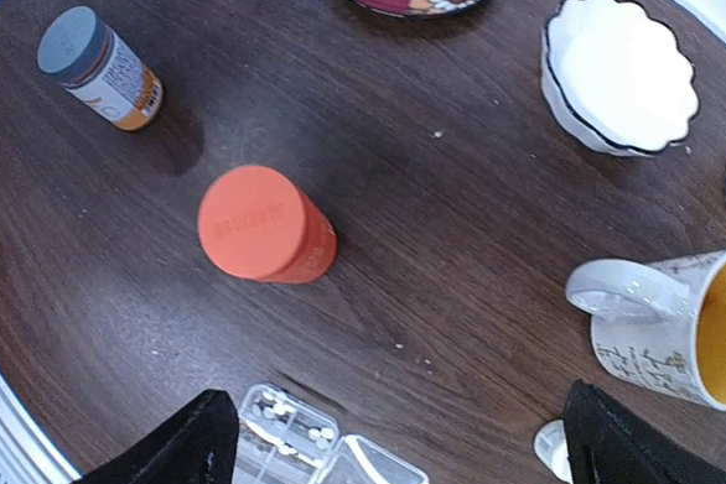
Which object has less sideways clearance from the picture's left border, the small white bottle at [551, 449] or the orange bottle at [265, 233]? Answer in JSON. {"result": "the orange bottle"}
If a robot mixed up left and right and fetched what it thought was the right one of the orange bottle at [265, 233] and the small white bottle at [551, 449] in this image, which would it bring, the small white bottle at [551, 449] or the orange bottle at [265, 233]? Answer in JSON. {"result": "the orange bottle"}
